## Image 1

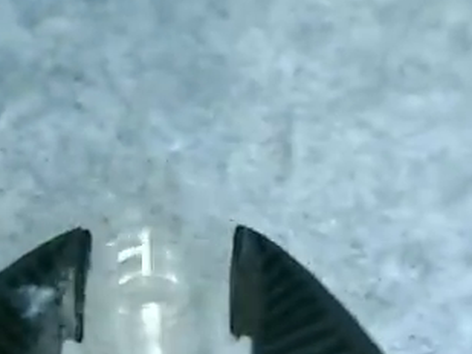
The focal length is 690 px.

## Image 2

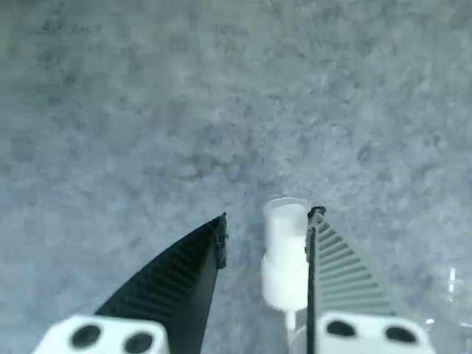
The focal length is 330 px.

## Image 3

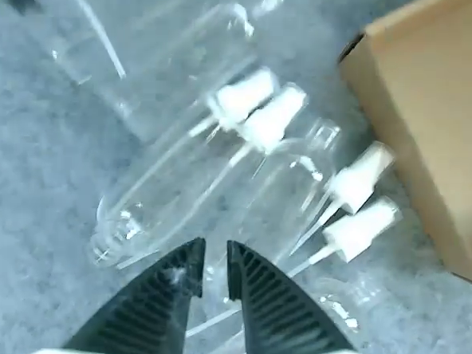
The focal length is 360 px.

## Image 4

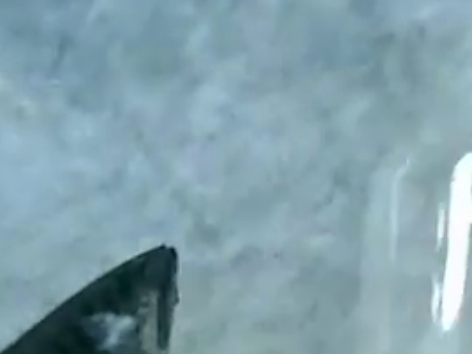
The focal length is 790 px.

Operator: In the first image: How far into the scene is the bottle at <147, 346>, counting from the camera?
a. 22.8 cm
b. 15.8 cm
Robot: b.
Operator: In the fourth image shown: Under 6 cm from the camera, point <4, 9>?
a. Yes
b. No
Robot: b.
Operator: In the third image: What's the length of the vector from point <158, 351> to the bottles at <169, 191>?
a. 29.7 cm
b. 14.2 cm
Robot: b.
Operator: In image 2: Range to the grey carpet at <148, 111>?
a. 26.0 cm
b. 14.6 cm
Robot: b.
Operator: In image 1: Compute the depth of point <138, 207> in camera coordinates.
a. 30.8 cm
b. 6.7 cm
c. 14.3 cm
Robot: c.
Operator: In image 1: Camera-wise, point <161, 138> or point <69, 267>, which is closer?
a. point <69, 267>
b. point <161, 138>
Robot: a.
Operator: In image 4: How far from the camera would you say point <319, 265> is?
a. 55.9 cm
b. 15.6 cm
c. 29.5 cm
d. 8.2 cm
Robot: b.
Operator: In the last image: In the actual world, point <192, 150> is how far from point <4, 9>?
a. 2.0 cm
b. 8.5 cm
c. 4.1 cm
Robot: c.
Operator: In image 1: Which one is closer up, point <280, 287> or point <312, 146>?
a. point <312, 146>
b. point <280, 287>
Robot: b.
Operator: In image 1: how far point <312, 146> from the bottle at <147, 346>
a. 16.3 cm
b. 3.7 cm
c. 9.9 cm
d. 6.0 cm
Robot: d.
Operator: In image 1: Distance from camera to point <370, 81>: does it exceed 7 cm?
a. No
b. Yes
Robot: b.
